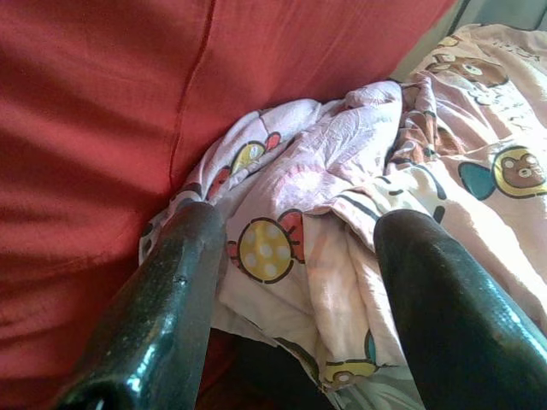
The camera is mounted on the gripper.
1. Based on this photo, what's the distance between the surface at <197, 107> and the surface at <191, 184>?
Around 8.7 cm
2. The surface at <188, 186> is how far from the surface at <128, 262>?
Around 10.7 cm
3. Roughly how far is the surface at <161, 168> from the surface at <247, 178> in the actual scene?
Around 10.8 cm
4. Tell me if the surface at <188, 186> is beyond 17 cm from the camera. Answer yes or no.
Yes
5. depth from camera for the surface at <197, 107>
Around 33.1 cm
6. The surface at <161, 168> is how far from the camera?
Around 34.8 cm
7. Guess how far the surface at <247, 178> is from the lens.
Around 41.9 cm
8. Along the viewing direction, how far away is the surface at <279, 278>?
Around 36.9 cm
